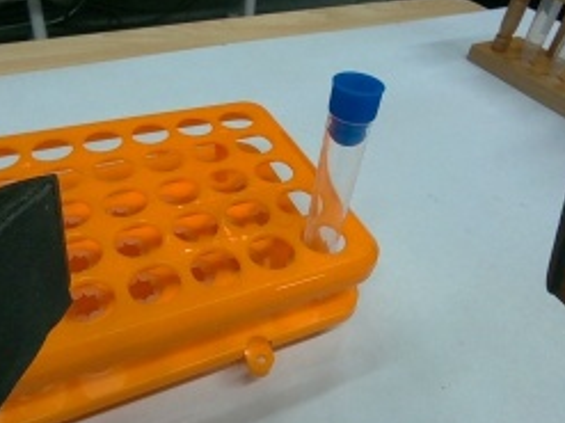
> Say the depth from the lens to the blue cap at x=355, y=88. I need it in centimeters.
15 cm
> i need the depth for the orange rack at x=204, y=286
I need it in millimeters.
173 mm
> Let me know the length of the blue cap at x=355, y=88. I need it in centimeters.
2 cm
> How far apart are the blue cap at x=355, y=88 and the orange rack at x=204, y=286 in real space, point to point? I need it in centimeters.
8 cm
